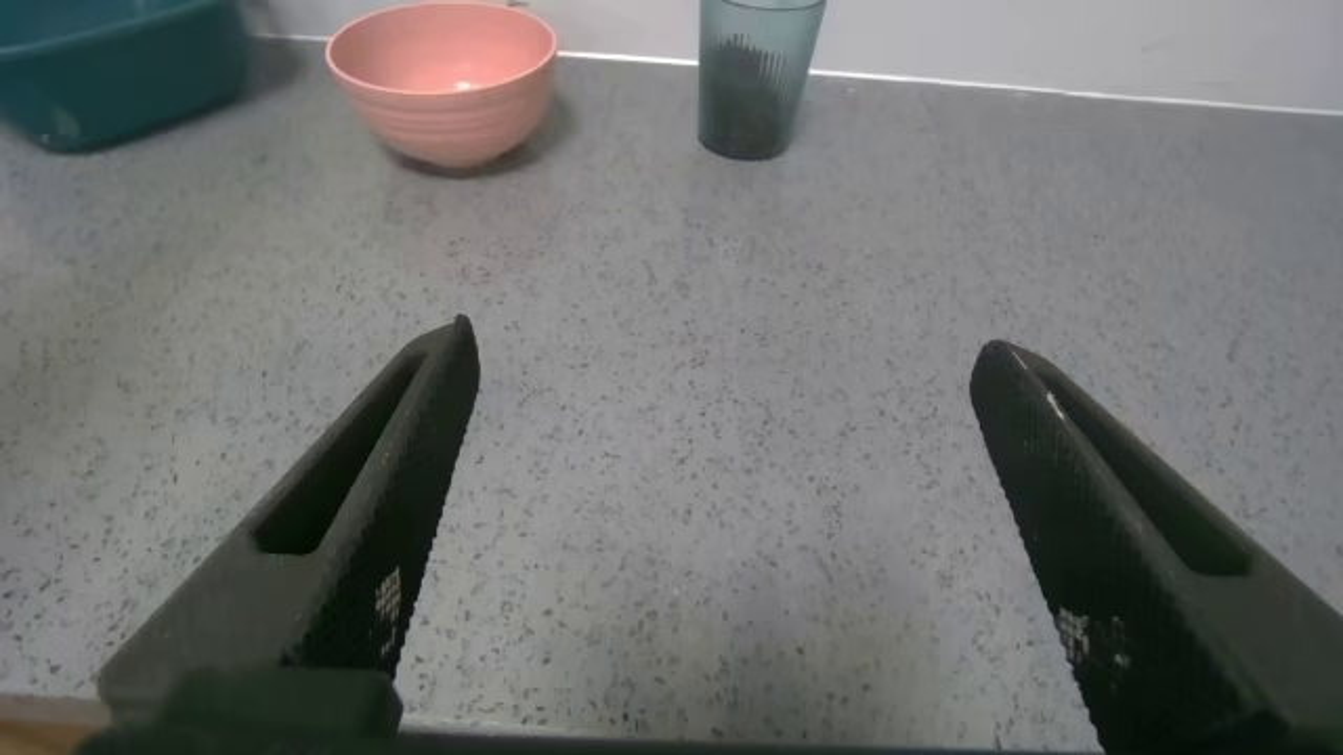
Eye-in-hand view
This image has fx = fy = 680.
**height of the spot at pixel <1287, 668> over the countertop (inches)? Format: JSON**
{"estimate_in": 7.7}

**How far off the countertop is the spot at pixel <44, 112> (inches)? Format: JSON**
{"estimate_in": 1.4}

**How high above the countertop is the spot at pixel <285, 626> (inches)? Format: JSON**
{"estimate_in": 7.6}

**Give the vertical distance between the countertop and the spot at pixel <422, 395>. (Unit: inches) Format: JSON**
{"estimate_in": 7.2}

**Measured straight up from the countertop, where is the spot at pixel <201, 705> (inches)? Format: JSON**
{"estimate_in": 7.7}

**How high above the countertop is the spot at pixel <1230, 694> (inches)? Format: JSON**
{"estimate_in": 7.7}

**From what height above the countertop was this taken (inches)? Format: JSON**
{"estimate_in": 10.2}

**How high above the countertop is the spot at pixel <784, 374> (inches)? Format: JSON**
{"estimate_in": 0.0}

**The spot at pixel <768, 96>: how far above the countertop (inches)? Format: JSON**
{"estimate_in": 2.0}

